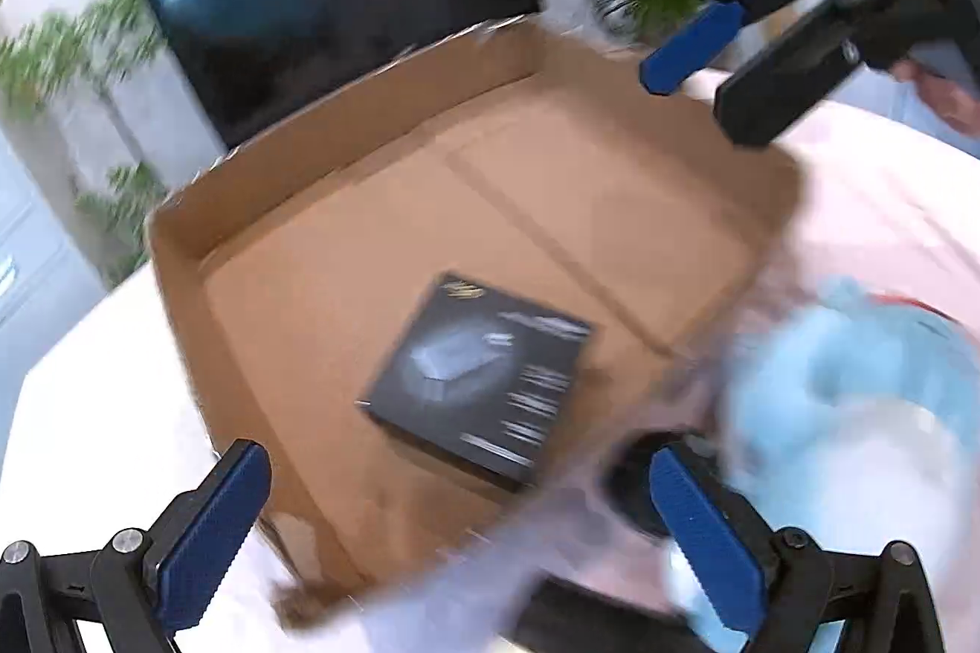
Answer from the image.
Quick check: width of the black charger box at (478, 375)?
Answer:
10 cm
Please identify which of the cardboard box at (515, 157) and the black charger box at (478, 375) is nearest the camera.
Answer:
The black charger box
